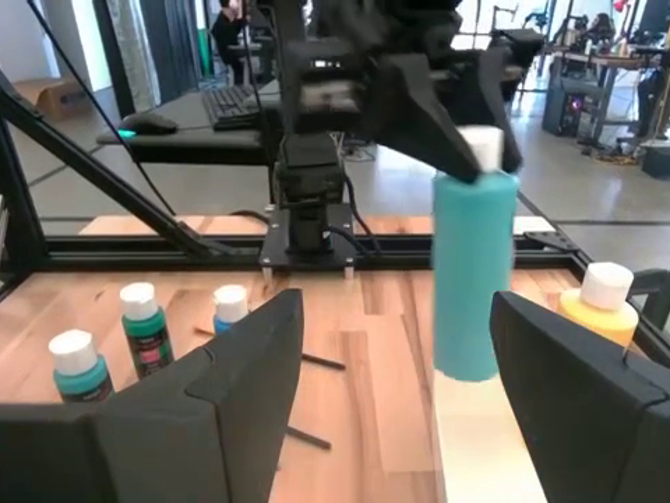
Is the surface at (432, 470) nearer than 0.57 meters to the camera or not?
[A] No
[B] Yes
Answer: [B] Yes
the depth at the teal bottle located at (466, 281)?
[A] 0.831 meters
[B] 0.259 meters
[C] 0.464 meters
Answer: [B] 0.259 meters
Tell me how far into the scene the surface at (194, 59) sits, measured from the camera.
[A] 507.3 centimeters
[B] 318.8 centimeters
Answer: [A] 507.3 centimeters
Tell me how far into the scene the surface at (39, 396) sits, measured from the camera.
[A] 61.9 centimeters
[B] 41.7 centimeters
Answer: [B] 41.7 centimeters
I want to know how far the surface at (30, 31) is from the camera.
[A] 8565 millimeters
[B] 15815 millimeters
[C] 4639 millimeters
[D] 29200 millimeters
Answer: [C] 4639 millimeters
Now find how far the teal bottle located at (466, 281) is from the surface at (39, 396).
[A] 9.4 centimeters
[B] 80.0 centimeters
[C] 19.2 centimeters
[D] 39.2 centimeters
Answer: [D] 39.2 centimeters
